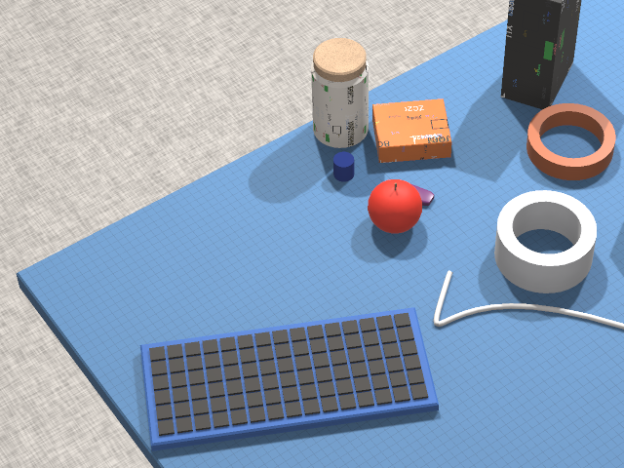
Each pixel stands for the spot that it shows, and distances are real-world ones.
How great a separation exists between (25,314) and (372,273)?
111.2 centimetres

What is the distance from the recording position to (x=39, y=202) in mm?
3000

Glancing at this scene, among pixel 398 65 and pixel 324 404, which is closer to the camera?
pixel 324 404

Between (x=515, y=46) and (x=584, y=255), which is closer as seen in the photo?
(x=584, y=255)

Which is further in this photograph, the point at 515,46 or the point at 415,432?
the point at 515,46

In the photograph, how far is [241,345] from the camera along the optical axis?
5.893ft

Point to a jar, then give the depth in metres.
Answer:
(339, 93), 1.922 metres

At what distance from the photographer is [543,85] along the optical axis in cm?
200.2

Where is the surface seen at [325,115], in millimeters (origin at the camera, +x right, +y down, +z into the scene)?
(15, -138, 1958)

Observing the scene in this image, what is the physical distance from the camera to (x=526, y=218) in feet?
6.205

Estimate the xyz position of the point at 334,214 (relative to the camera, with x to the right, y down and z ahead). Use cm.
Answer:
(2.6, -2.3, 193.5)

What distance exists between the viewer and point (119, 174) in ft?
9.971

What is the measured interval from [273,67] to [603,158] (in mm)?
1343

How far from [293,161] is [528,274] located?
328 millimetres

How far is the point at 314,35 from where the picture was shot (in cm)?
326.1

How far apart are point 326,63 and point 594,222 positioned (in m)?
0.352

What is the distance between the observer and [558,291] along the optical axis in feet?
6.077

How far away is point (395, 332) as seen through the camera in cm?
180.6
